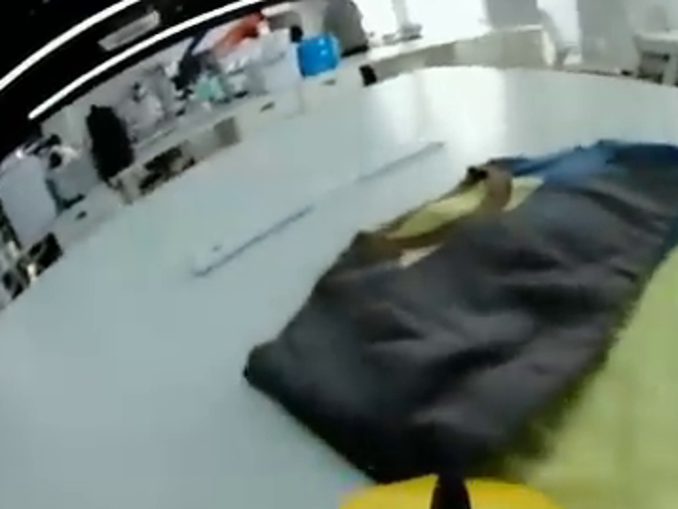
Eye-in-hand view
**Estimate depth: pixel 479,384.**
144 mm

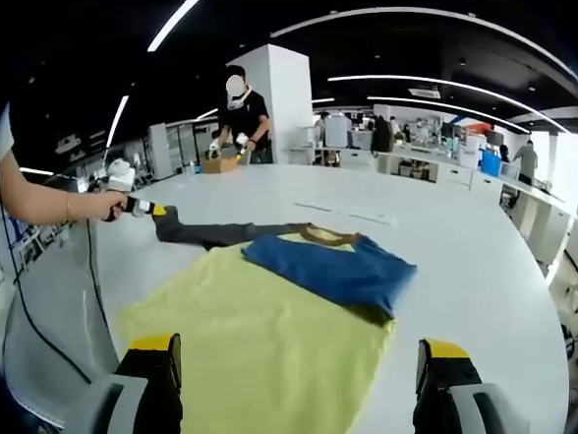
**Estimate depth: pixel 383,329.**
202 mm

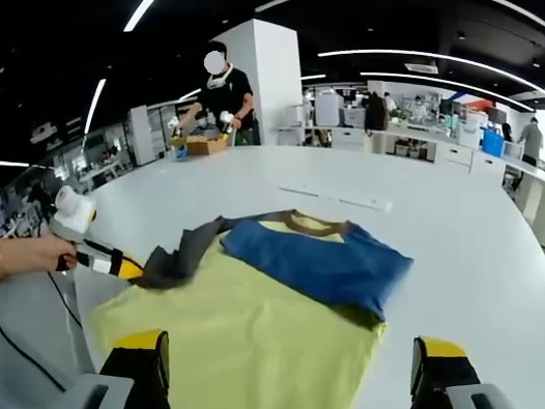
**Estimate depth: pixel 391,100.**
4816 mm

